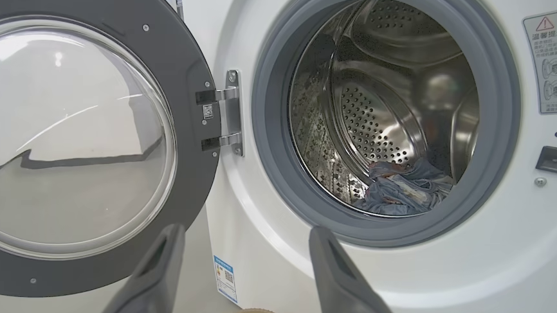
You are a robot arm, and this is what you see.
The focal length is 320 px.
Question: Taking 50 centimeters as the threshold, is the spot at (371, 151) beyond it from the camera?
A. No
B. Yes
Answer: B.

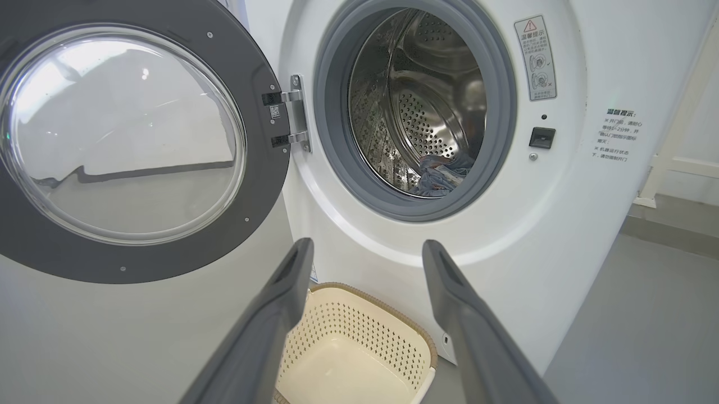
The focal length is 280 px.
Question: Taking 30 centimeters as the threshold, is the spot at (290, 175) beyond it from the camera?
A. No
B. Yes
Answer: B.

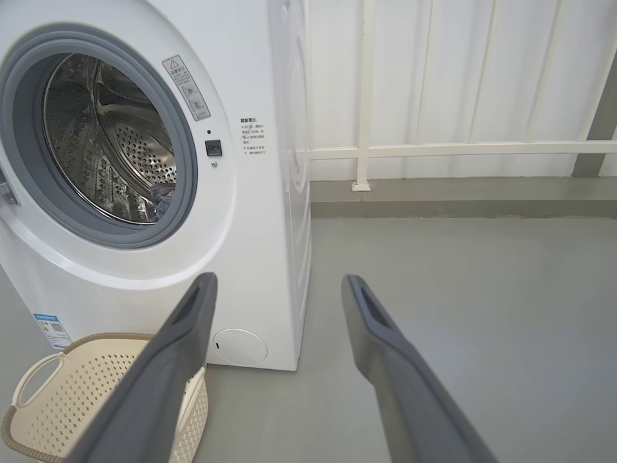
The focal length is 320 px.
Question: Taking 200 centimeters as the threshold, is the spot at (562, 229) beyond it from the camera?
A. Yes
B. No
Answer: B.

